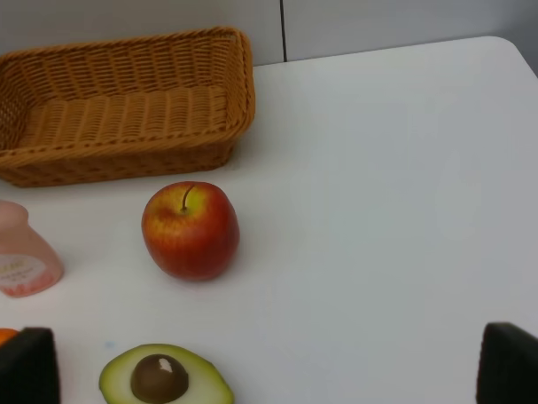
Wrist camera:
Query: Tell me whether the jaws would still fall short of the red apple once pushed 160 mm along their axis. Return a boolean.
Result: True
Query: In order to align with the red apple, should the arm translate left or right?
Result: Looks like left.
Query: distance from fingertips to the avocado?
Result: 255 mm from the fingertips.
